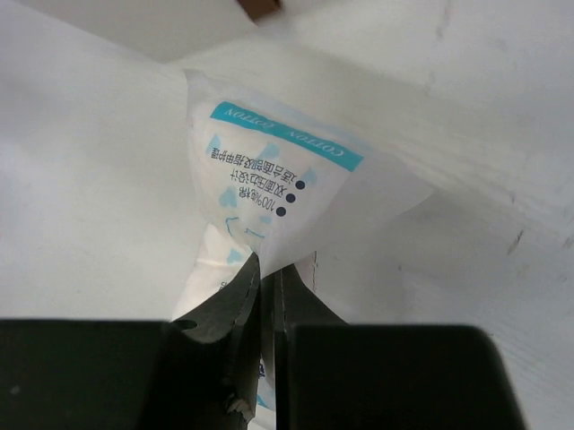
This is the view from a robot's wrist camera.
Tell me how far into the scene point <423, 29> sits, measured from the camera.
Approximately 206 mm.
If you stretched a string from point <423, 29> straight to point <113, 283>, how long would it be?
It comes to 343 mm.
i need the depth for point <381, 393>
Approximately 29 mm.
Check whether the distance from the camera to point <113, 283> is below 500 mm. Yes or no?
Yes.
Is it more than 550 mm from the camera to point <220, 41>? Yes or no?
No.
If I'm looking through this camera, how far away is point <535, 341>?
I'd estimate 191 mm.
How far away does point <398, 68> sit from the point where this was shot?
214 mm from the camera.
